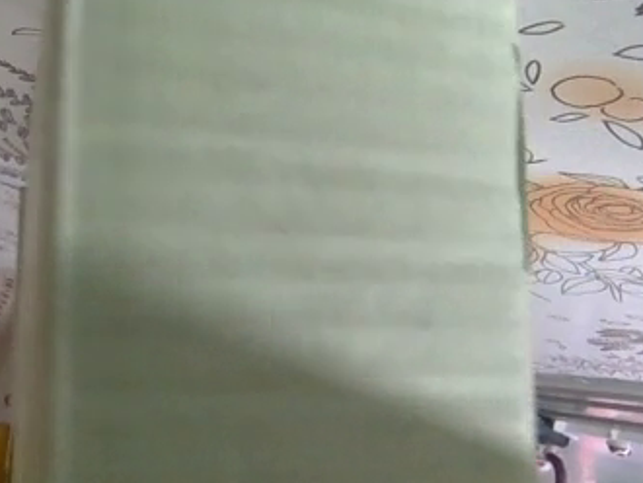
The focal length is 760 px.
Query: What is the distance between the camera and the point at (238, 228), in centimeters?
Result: I'd estimate 5.9 cm.
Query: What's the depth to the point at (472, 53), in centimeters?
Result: That's 6.8 cm.
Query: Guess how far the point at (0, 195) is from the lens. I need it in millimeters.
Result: The camera is 286 mm from the point at (0, 195).
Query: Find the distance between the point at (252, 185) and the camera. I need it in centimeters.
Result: Approximately 5.9 cm.
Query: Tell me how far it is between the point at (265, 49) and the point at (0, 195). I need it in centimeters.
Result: approx 25.6 cm
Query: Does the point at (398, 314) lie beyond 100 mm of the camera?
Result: No
